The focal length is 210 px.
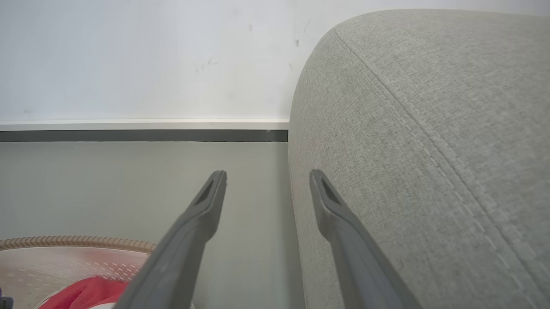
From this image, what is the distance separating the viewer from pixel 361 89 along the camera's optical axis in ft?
0.500

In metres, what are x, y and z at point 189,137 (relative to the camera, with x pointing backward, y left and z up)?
(-0.538, 0.221, 0.090)

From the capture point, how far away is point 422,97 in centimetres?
11.5

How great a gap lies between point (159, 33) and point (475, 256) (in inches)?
20.03

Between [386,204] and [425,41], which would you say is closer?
[386,204]

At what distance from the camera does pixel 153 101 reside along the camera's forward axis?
47.3 cm

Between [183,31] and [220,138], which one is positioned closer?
[183,31]

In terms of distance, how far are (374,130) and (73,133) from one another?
711 mm

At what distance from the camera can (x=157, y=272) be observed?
6.0 centimetres

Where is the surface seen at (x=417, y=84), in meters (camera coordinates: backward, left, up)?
(-0.122, -0.086, 0.052)

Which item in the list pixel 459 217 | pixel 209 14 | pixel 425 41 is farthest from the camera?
pixel 209 14

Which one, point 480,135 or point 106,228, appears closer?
point 480,135

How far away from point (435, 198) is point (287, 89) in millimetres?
419

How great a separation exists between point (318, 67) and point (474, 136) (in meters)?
0.175

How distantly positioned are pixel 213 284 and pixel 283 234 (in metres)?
0.147

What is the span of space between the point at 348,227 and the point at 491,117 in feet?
0.284

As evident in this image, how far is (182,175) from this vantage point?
1.574 ft

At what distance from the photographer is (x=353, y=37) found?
19.7 cm

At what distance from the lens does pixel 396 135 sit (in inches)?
4.47

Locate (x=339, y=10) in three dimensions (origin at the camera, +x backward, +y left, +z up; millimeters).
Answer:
(-357, -113, 283)

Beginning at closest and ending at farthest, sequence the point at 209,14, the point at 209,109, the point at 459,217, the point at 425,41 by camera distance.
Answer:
the point at 459,217 → the point at 425,41 → the point at 209,14 → the point at 209,109

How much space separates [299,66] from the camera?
42.4cm

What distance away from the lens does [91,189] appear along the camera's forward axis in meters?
0.443
